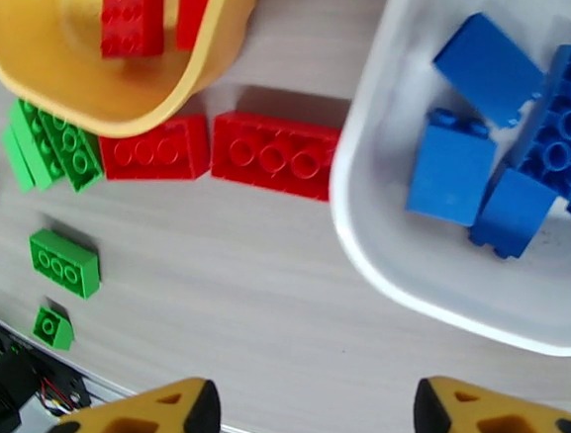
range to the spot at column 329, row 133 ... 18.7 cm
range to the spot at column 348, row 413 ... 27.9 cm
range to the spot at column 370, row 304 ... 23.7 cm
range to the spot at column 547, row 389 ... 22.5 cm
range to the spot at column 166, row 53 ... 21.1 cm
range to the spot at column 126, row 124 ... 16.3 cm
